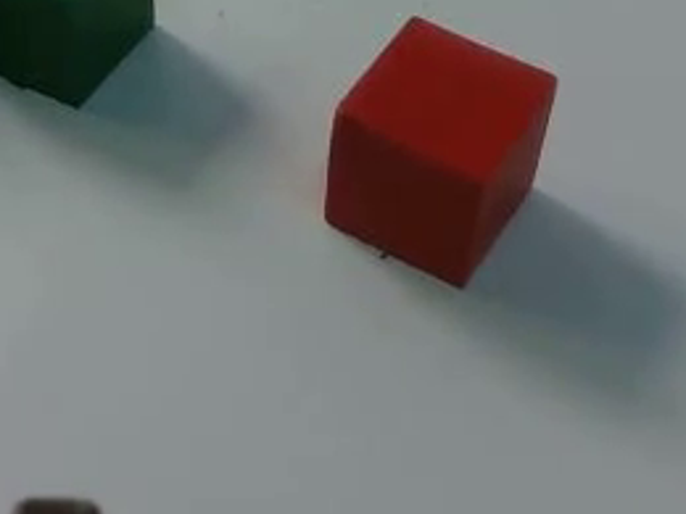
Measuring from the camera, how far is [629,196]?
51.9 centimetres

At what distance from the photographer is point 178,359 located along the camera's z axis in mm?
469

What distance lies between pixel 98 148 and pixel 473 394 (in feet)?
0.48

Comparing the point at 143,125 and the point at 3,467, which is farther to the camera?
the point at 143,125

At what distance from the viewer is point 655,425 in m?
0.47

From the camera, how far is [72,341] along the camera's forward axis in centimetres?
47.0

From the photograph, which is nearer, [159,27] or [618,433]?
[618,433]

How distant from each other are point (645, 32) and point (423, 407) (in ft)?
0.58

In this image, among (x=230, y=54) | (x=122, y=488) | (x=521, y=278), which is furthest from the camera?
(x=230, y=54)

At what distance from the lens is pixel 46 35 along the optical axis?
50.6 centimetres

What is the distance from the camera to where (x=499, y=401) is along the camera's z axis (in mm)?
467

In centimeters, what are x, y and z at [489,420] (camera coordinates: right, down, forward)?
(4.0, 4.6, 46.3)

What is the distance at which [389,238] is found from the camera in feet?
1.61

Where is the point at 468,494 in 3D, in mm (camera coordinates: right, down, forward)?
(33, 64, 448)

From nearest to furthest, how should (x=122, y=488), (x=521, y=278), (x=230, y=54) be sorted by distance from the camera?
(x=122, y=488), (x=521, y=278), (x=230, y=54)

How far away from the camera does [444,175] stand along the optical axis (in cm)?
45.8

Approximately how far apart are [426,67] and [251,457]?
0.412 feet

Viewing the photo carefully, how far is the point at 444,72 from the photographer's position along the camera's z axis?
47.8 cm

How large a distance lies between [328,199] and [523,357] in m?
0.07

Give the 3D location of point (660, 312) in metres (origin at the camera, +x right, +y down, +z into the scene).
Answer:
(0.092, 0.016, 0.491)

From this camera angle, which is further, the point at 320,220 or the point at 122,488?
the point at 320,220

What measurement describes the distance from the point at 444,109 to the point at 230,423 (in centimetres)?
10.9

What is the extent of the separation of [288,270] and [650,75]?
0.15 meters
